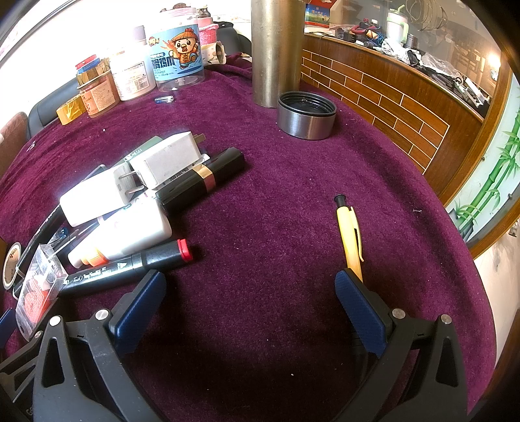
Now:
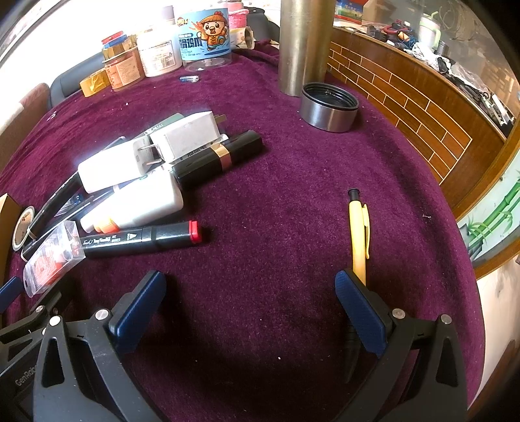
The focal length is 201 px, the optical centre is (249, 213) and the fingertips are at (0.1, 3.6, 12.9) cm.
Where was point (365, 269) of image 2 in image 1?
[361, 271]
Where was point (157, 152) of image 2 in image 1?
[138, 179]
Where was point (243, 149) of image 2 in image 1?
[226, 167]
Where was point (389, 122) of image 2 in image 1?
[367, 122]
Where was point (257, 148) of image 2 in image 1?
[240, 165]
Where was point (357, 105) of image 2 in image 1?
[335, 110]
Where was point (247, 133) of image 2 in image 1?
[228, 150]
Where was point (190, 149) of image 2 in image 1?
[172, 172]
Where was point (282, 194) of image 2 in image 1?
[271, 210]
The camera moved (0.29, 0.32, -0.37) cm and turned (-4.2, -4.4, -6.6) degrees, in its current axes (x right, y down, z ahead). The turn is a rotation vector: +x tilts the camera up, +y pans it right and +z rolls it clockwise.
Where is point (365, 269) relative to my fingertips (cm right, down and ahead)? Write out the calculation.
In image 1: (361, 271)
Lens distortion: too large to triangulate
Depth ≈ 11.0 cm
Right of the camera ≈ 7.5 cm
Down from the camera ≈ 3.6 cm
Offset = (right, down, depth) - fingertips = (7.5, 3.6, 11.0) - (0.1, 3.6, 12.9) = (7.4, 0.0, -1.9) cm
Between the fingers? no
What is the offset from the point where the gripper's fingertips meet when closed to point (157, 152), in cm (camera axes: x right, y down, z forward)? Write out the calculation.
In image 1: (138, 179)
Lens distortion: too large to triangulate
Depth ≈ 13.9 cm
Right of the camera ≈ -7.2 cm
Down from the camera ≈ -4.7 cm
Offset = (right, down, depth) - fingertips = (-7.2, -4.7, 13.9) - (0.1, 3.6, 12.9) = (-7.3, -8.3, 1.0) cm
Between the fingers? no
